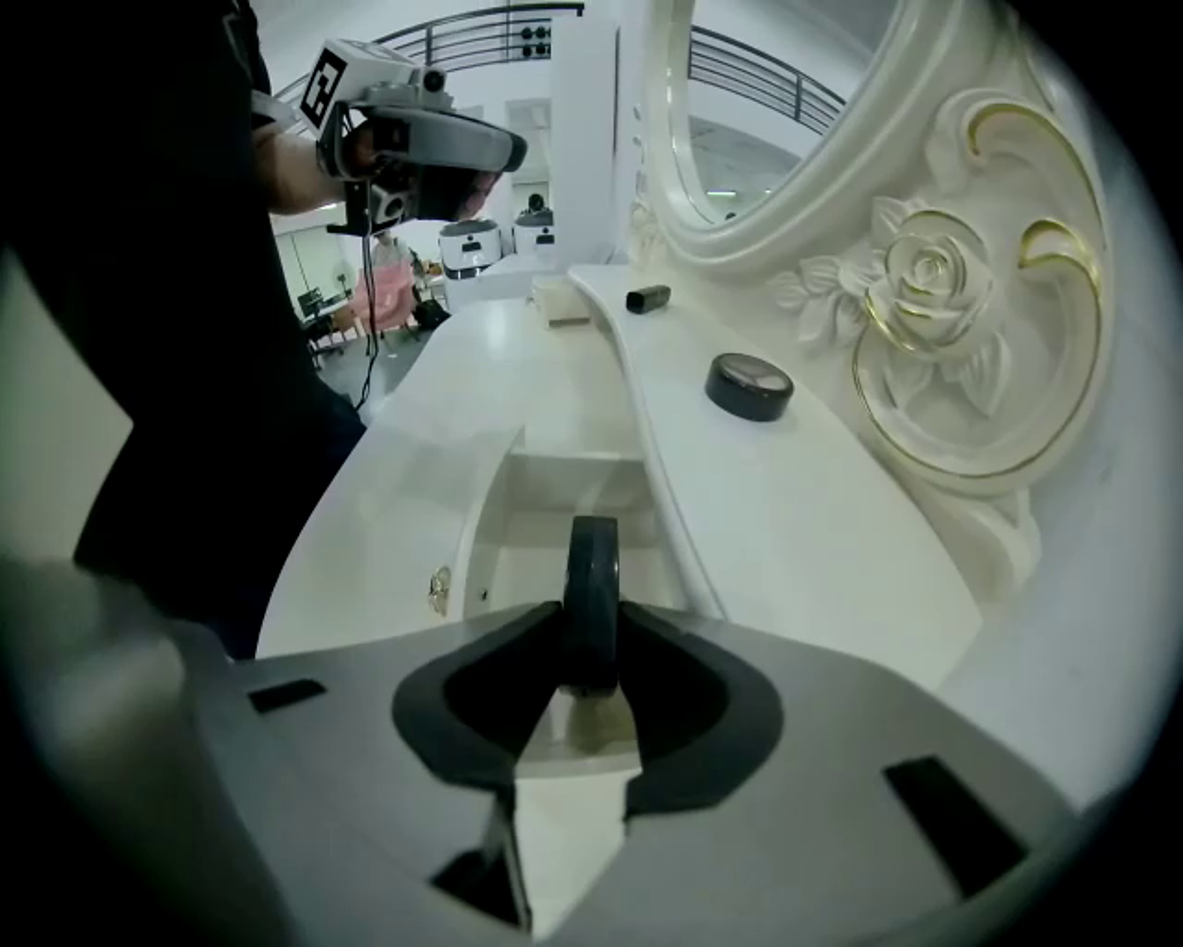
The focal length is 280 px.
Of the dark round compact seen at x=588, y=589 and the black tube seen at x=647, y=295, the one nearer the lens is the dark round compact.
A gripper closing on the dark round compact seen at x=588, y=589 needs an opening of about 0.9 inches.
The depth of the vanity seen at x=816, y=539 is 3.6 inches.
